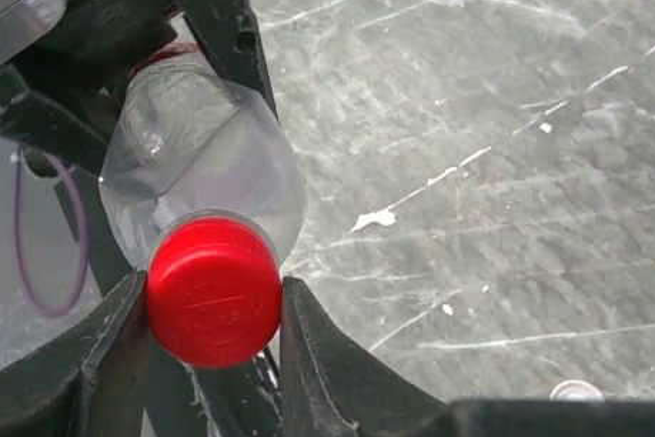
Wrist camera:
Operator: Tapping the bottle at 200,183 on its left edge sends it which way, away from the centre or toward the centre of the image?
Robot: toward the centre
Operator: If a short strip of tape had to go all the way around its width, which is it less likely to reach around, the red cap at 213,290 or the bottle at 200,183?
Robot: the bottle
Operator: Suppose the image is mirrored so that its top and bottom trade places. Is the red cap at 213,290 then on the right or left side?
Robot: left
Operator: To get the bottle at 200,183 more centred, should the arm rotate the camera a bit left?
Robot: yes
